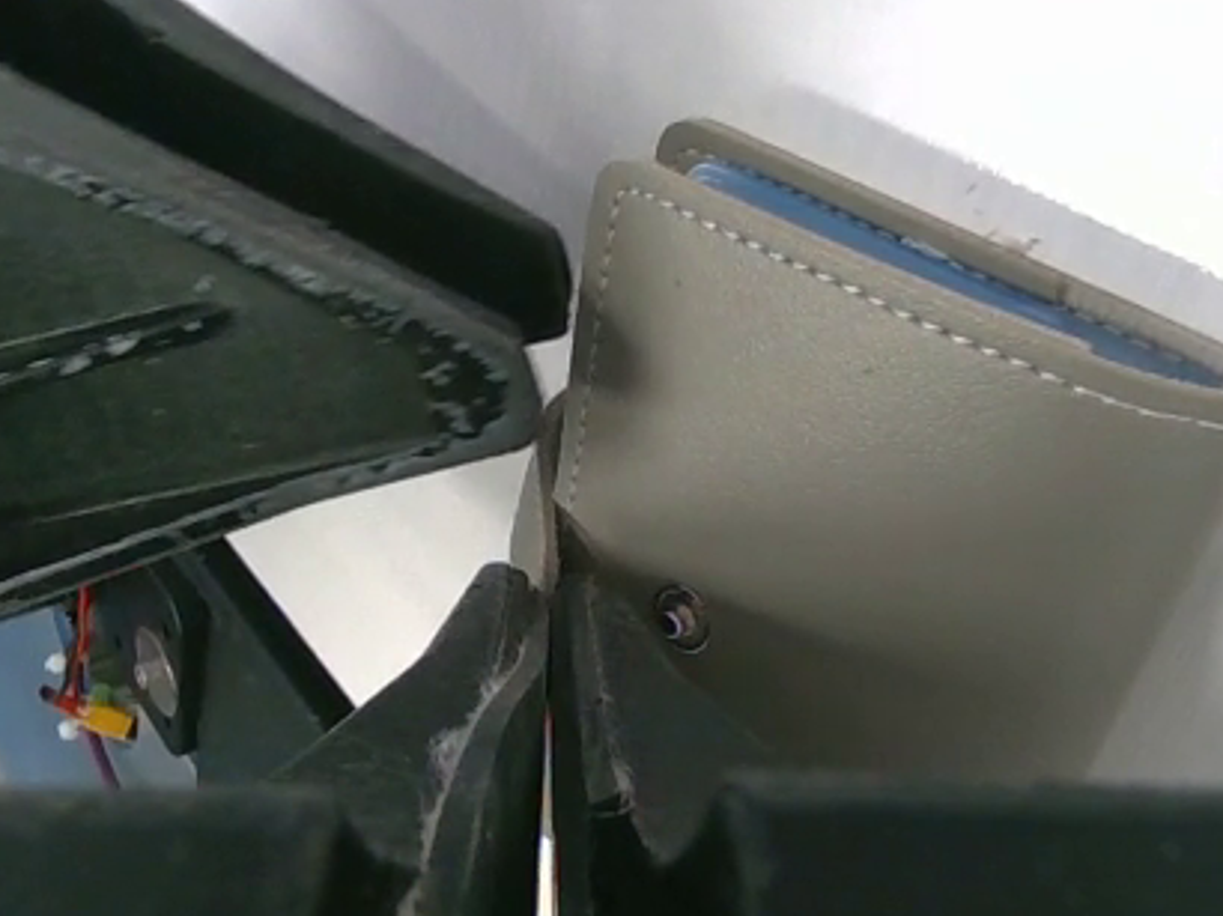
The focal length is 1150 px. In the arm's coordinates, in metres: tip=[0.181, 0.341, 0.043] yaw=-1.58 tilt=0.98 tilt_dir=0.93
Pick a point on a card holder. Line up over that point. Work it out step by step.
Card holder: at (908, 478)
Where the gripper would land: (720, 543)
Offset right in the picture ~ 0.039 m
Offset up in the picture ~ 0.025 m
Picture right, in the arm's axes = (cos(yaw), sin(yaw)) = (cos(-1.58), sin(-1.58)) = (-0.009, -1.000)
Picture up, in the arm's axes = (-sin(yaw), cos(yaw)) = (1.000, -0.009)
Move = offset right * picture right + offset up * picture up = 0.039 * (-0.009, -1.000) + 0.025 * (1.000, -0.009) = (0.025, -0.039) m
Target = tip + move = (0.181, 0.341) + (0.025, -0.039) = (0.206, 0.302) m
Length of the move = sqrt(0.025**2 + (-0.039)**2) = 0.046 m
Already lined up (within 0.02 m)? 0.046 >= 0.02, so no
